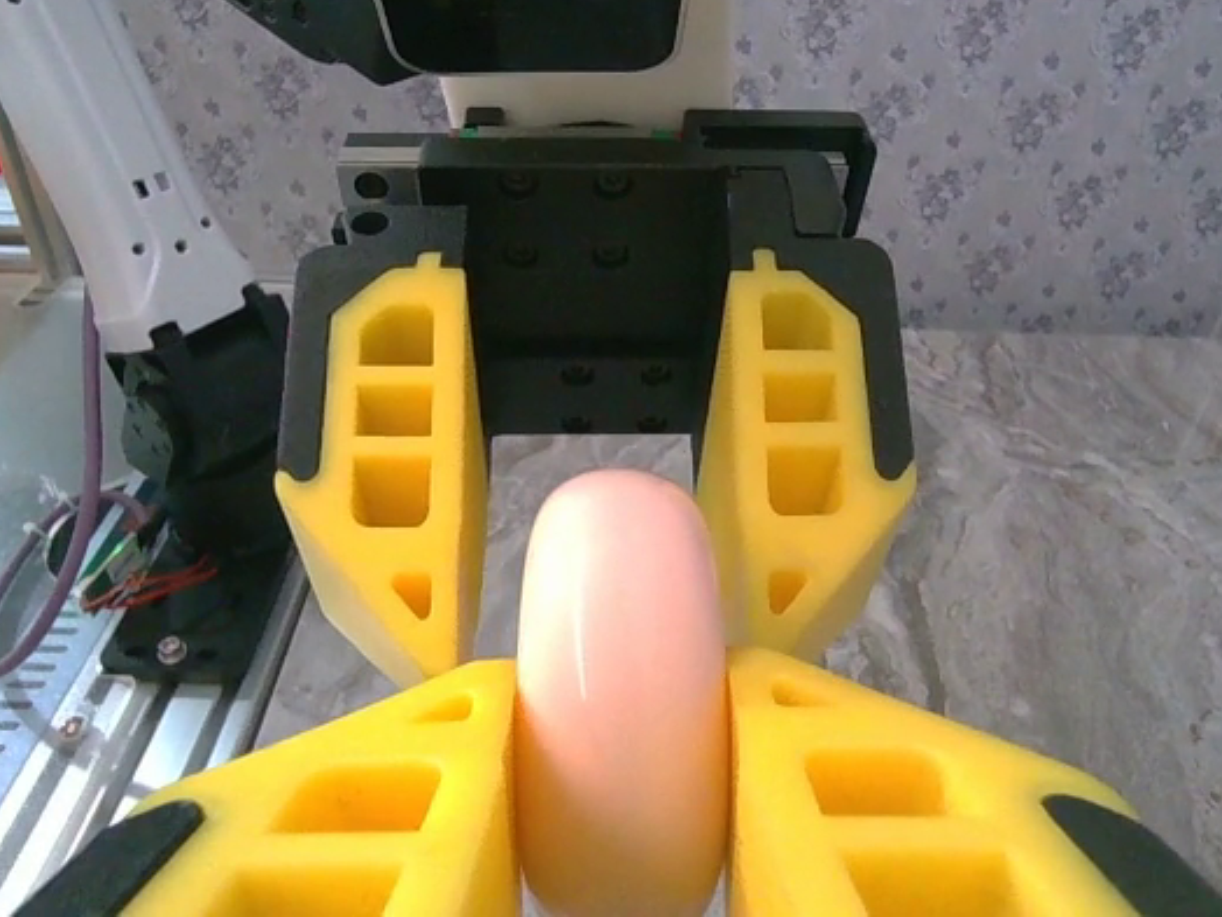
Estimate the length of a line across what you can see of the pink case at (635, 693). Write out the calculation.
True size ~ 1.8 cm
Opposite edges: (518, 693), (726, 693)
Size in the image = 726 - 518 = 208 px
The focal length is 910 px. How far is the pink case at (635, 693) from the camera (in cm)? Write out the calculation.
Depth = focal length * true size / size in the image = 910 * 1.8 / 208 = 7.9 cm
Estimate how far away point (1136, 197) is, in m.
0.723
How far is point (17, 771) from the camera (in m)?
0.404
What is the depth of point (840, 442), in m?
0.133
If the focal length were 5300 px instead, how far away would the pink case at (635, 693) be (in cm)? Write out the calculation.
Depth = focal length * true size / size in the image = 5300 * 1.8 / 208 = 45.9 cm
